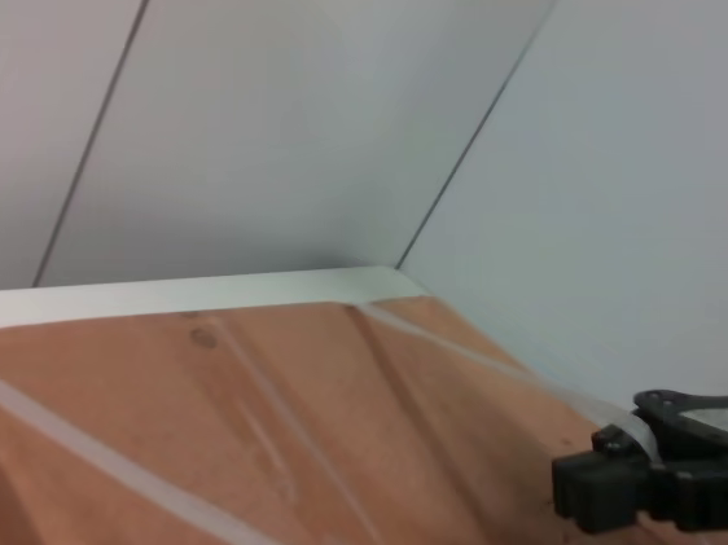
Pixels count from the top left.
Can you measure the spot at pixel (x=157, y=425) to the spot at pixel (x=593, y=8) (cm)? 66.8
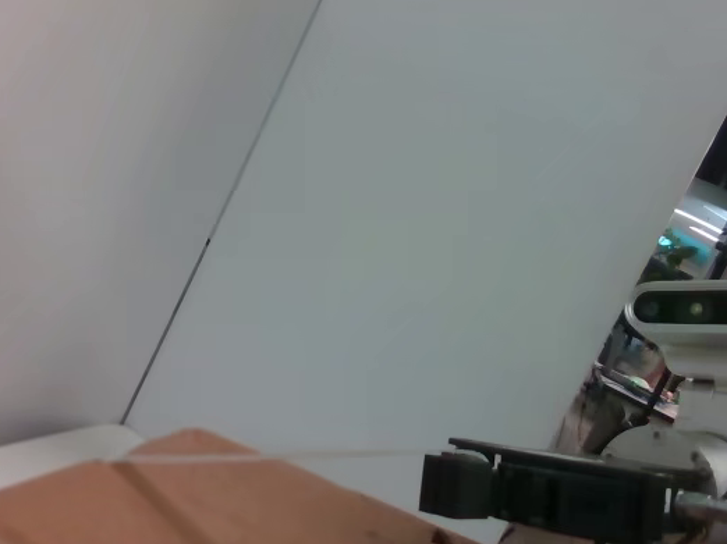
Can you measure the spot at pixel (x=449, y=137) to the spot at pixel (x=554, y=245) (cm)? 14.3
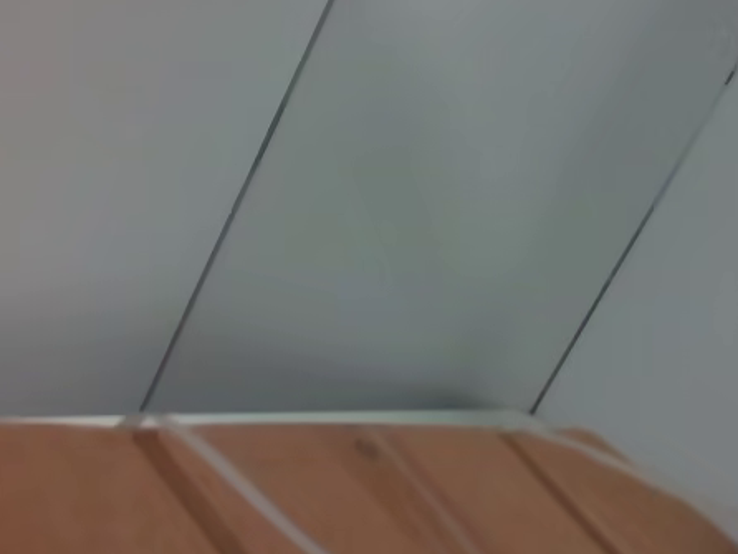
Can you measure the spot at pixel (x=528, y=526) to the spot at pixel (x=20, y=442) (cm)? 21.1
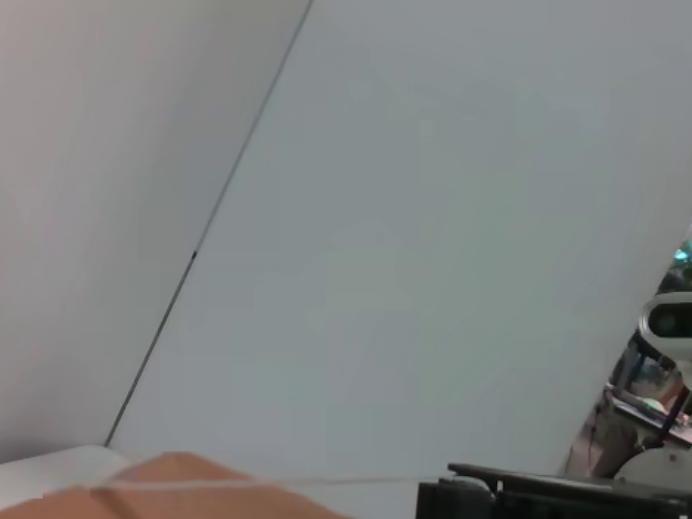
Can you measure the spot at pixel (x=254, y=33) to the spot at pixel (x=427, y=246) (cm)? 25.2
